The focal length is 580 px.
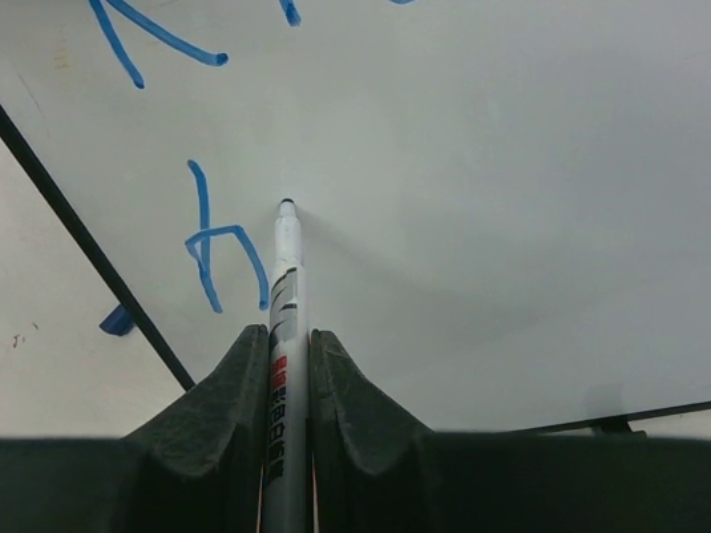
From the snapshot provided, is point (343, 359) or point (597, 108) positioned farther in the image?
point (597, 108)

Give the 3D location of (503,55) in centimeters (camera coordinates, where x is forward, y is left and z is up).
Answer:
(15.0, -3.7, 5.4)

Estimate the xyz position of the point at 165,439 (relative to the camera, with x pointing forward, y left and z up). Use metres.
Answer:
(0.075, 0.025, -0.023)

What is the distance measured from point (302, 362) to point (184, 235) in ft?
0.254

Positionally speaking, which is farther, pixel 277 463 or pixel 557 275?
pixel 557 275

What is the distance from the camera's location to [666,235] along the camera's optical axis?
0.668 feet

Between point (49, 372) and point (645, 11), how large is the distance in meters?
0.345

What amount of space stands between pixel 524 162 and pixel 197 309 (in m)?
0.119

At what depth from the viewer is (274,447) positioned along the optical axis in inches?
3.92

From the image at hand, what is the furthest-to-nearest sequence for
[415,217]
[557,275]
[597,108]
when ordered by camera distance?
[557,275], [415,217], [597,108]

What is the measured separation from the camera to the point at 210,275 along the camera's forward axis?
19.3 cm

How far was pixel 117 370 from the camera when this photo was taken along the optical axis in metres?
0.333

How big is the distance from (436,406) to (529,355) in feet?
0.160

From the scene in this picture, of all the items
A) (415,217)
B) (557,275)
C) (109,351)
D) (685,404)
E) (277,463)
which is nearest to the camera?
(277,463)

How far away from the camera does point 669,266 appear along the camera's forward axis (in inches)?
8.46

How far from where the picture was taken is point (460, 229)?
0.625ft

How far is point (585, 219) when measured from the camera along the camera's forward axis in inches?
7.64

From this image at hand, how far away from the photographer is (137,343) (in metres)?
0.334

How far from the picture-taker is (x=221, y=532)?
51 millimetres

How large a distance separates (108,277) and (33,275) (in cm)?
19.9

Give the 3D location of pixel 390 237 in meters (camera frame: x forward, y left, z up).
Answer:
(0.190, -0.011, 0.009)

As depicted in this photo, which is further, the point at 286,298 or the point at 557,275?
the point at 557,275

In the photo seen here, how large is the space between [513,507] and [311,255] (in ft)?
0.534
